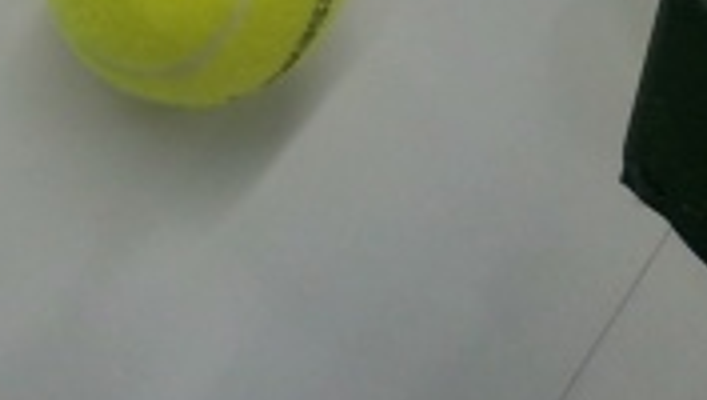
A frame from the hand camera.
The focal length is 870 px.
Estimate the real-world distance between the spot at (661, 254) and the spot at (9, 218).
My estimate is 15.4 cm.
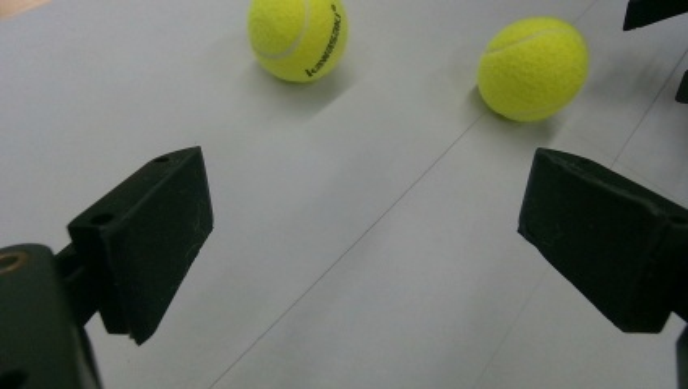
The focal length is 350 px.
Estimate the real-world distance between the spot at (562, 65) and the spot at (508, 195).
My estimate is 8.4 cm.
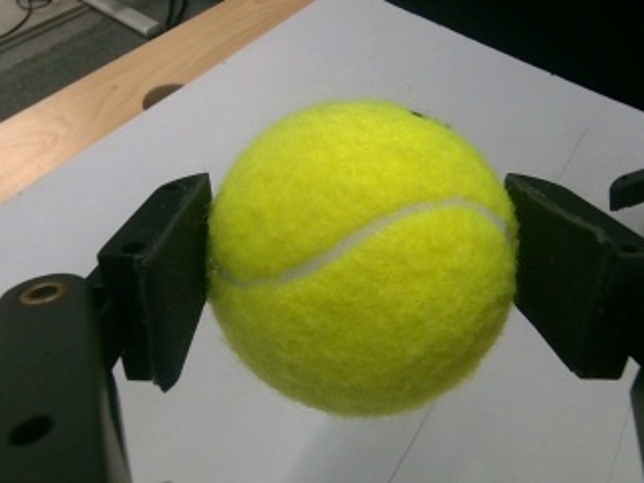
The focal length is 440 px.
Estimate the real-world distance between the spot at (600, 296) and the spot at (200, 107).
My estimate is 34.9 cm.
